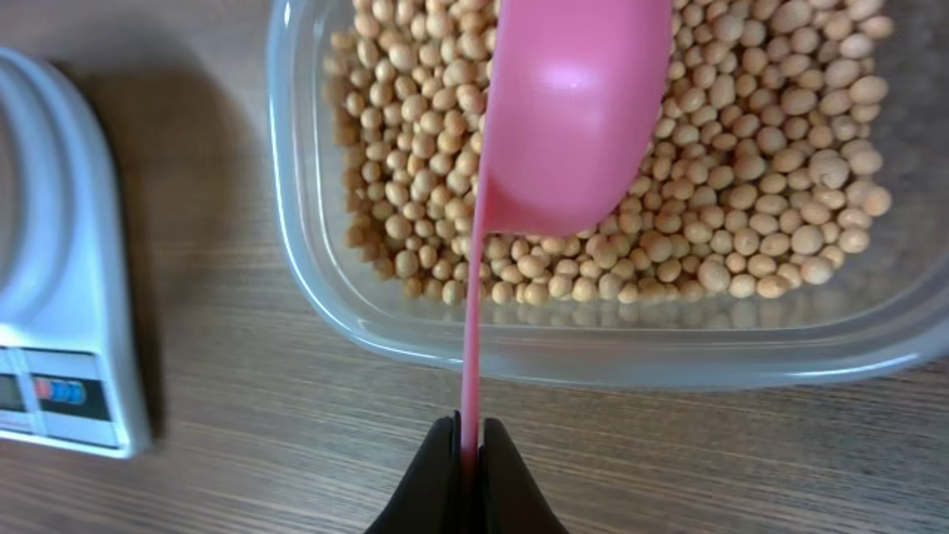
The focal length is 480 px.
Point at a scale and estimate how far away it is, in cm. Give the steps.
Position in the image: (70, 380)
Edge pixels: (74, 88), (74, 450)
Size in pixels = 450 - 88 = 362 px
Actual size ≈ 19.6 cm
Depth = focal length × actual size / size in pixels = 480 × 19.6 / 362 = 26.0 cm
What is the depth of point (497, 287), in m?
0.14
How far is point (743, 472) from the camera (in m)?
0.16
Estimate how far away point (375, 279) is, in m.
0.14
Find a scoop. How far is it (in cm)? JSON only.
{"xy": [582, 52], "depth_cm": 9.5}
